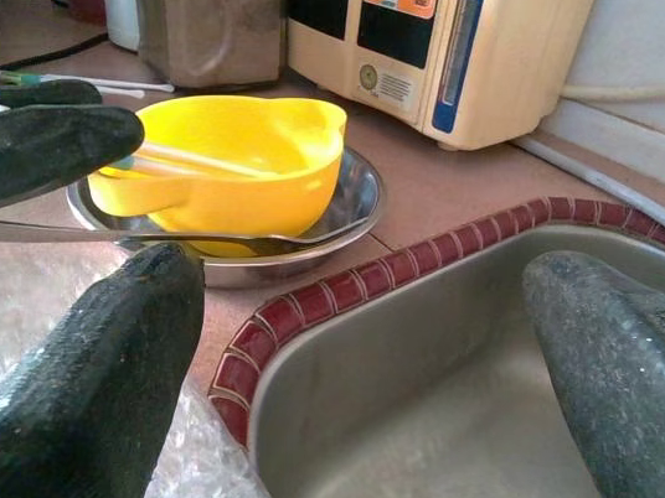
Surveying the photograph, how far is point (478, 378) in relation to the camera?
39.4 centimetres

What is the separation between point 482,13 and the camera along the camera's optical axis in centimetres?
30.7

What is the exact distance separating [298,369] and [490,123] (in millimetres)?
226

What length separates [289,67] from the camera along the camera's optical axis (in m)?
0.502

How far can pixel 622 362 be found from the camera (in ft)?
0.224

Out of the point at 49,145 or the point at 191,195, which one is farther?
the point at 191,195

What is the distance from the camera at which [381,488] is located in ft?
1.081

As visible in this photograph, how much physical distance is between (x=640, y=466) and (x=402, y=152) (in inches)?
13.47

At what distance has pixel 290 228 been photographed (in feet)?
0.778

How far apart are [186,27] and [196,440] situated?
1.195 ft

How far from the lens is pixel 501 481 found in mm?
343

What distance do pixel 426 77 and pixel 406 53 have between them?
24mm

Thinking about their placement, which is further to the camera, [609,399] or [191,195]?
[191,195]

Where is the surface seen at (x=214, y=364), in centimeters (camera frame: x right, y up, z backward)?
(-4.9, -4.8, -20.5)

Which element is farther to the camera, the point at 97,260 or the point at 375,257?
the point at 375,257

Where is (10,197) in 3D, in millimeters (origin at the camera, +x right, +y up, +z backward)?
(-104, 17, -160)

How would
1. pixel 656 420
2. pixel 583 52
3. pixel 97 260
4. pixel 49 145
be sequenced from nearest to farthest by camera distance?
pixel 656 420 < pixel 49 145 < pixel 97 260 < pixel 583 52

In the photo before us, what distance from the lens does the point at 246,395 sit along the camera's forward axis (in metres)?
0.201

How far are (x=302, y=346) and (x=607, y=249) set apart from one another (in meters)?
0.240

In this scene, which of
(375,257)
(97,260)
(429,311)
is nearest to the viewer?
(97,260)

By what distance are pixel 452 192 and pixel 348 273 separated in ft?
0.414

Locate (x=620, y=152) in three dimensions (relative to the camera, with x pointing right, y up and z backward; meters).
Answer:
(0.245, 0.082, -0.417)

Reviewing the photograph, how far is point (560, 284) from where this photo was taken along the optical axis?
0.087 m
